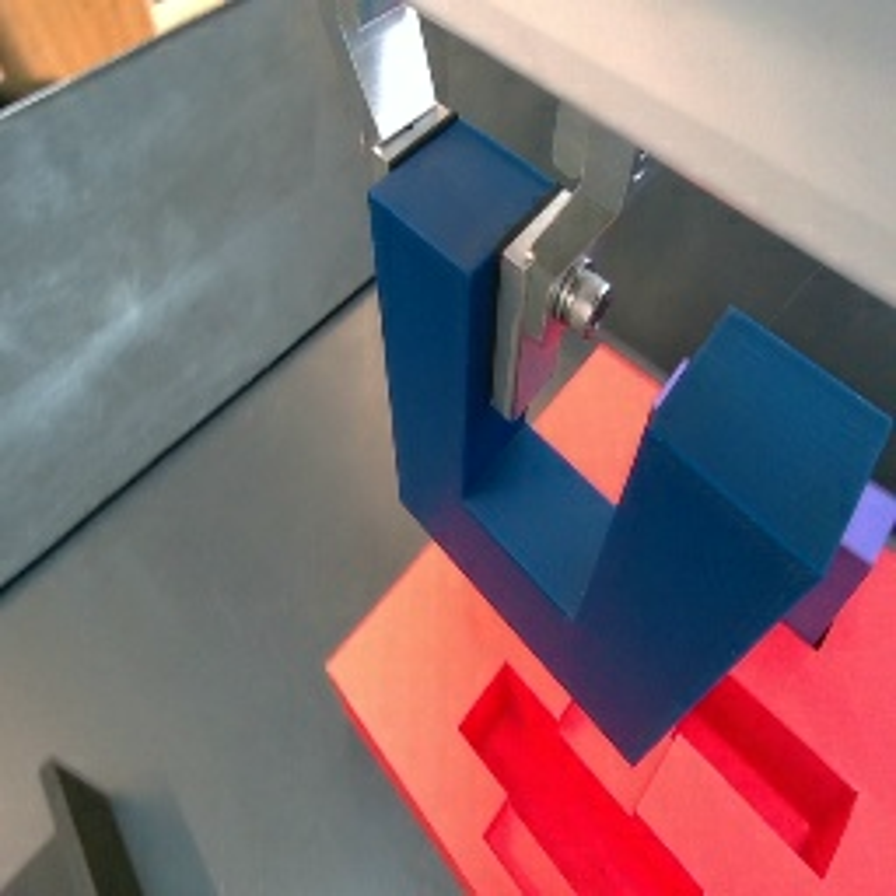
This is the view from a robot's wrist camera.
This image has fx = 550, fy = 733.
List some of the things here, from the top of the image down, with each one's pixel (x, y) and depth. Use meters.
1. purple block: [873, 519]; 0.222 m
2. red board with slots: [782, 782]; 0.260 m

